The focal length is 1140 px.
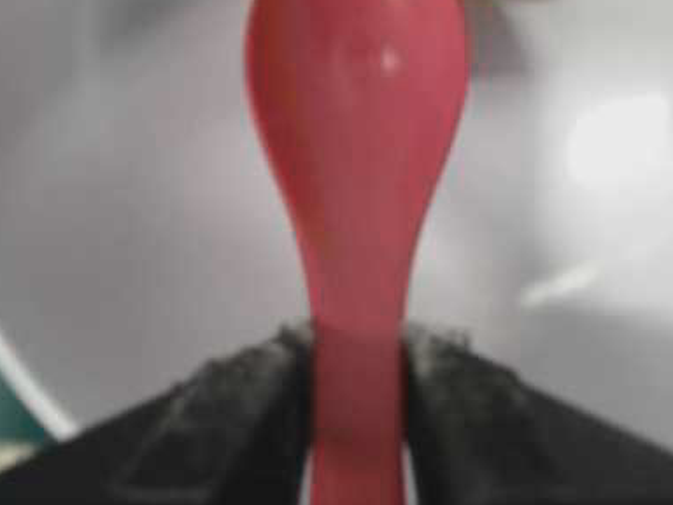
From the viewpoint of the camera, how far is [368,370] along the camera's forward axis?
162mm

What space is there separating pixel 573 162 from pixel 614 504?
0.14 m

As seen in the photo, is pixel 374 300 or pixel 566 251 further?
pixel 566 251

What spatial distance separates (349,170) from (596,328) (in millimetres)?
58

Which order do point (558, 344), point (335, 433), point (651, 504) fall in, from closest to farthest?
point (651, 504) → point (335, 433) → point (558, 344)

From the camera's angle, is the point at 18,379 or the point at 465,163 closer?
the point at 18,379

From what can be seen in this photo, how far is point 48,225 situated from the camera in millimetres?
192

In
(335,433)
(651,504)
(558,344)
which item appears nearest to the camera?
(651,504)

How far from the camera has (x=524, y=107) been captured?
215 millimetres

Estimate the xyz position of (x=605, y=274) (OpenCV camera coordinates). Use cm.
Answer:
(4.9, 0.4, 20.6)

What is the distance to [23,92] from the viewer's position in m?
0.19

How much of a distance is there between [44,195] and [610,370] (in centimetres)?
10.1

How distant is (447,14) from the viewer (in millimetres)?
185

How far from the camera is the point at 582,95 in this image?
0.695ft

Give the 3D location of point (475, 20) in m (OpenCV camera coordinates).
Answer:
(0.026, -0.043, 0.212)

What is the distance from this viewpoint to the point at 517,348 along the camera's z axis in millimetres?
209

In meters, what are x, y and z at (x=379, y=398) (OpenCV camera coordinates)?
(0.006, 0.021, 0.160)

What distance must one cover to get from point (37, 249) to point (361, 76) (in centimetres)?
6.0

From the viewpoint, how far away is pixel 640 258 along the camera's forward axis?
20.3 centimetres

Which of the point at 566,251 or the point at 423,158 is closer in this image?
the point at 423,158

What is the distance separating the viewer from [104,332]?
0.633 feet

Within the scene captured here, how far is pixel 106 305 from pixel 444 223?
0.07 metres
